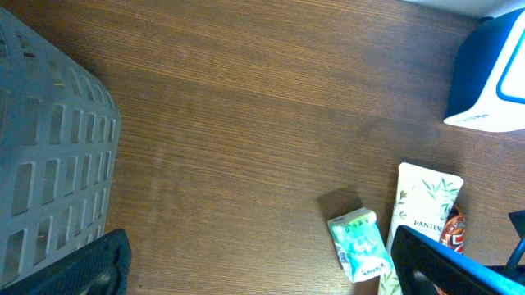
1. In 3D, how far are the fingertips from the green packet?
25.0 cm.
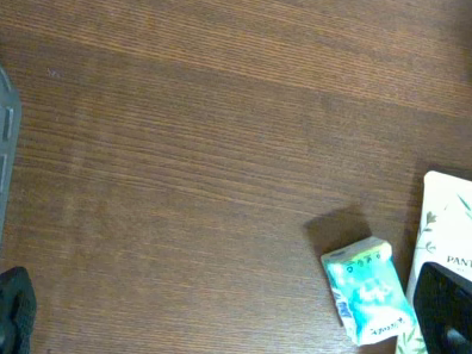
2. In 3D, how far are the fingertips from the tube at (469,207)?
29.5 cm.
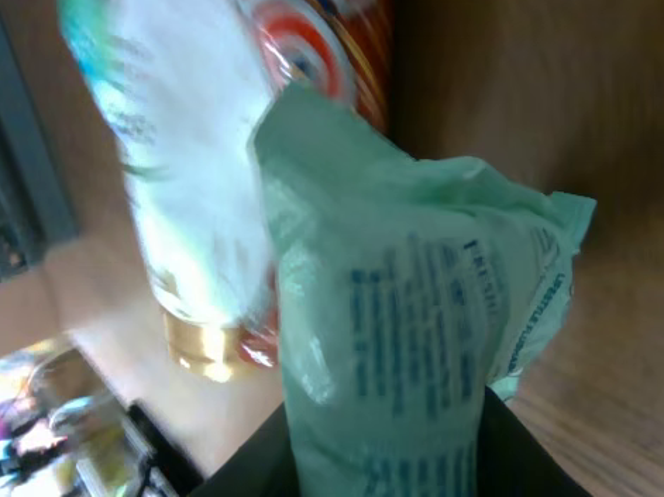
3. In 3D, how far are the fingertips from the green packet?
4.9 cm.
